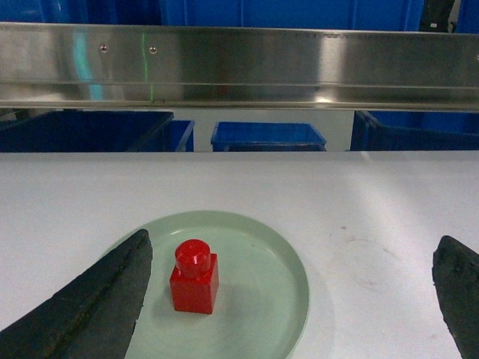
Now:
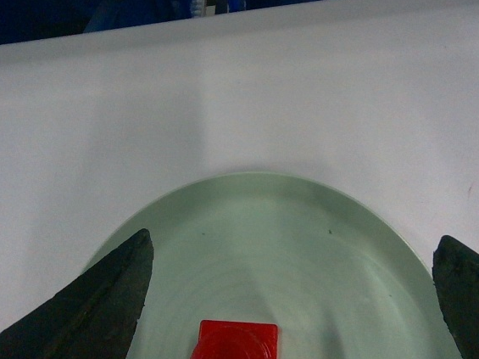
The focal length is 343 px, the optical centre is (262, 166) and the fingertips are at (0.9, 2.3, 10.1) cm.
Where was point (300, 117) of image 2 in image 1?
[245, 197]
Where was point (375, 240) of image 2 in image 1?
[278, 249]
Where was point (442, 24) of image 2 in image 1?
[329, 166]
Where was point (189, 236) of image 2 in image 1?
[173, 242]
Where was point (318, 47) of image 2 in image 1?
[261, 170]
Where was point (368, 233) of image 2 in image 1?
[274, 246]
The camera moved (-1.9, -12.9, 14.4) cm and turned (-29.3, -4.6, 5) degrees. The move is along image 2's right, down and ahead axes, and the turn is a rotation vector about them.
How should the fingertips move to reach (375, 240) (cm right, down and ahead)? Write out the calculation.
Same point in image 1: (278, 249)
Lens distortion: small
Without the rotation = (278, 249) rotated by (29.3, 4.6, -5) degrees = (306, 67)
Shift in y = 67 - 240 = -173 px
Pixels from centre = 67 - 166 = -99 px
Depth = (focal length * move down - pixels from centre * move ahead) / shift = (343 * (-12.9) - (-99) * 14.4) / (-173) = (-4424.7 - (-1425.6)) / (-173) = -2999.1 / (-173) = 17.3 cm
Right of the camera = (x - centre x) * depth / focal length = (375 - 262) * 17.3 / 343 = 5.7 cm
Down from the camera = (y - centre y) * depth / focal length = (240 - 166) * 17.3 / 343 = 3.7 cm
From the fingertips = (right, down, depth) - fingertips = (5.7, 3.7, 17.3) - (0.9, 2.3, 10.1) = (4.8, 1.4, 7.2) cm
Between the fingers? no
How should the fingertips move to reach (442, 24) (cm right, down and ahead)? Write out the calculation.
Same point in image 1: (329, 166)
Lens distortion: small
Without the rotation = (329, 166) rotated by (29.3, 4.6, -5) degrees = (362, -37)
Shift in x = 362 - 442 = -80 px
Pixels from centre = 362 - 262 = 100 px
Depth = (focal length * move right - pixels from centre * move ahead) / shift = (343 * (-1.9) - 100 * 14.4) / (-80) = (-651.7 - 1440) / (-80) = -2091.7 / (-80) = 26.1 cm
Right of the camera: about 13.8 cm
Down from the camera: about -11.0 cm
From the fingertips = (right, down, depth) - fingertips = (13.8, -11.0, 26.1) - (0.9, 2.3, 10.1) = (12.9, -13.3, 16.0) cm
Between the fingers? no
